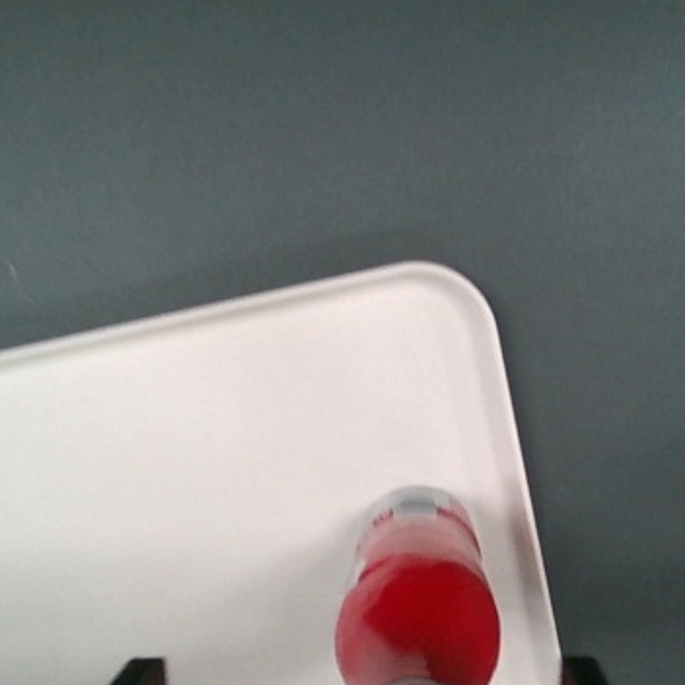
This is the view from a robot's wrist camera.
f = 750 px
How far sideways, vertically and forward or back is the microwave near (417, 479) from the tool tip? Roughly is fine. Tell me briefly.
I can't find the microwave in this picture.

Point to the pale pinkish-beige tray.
(63, 499)

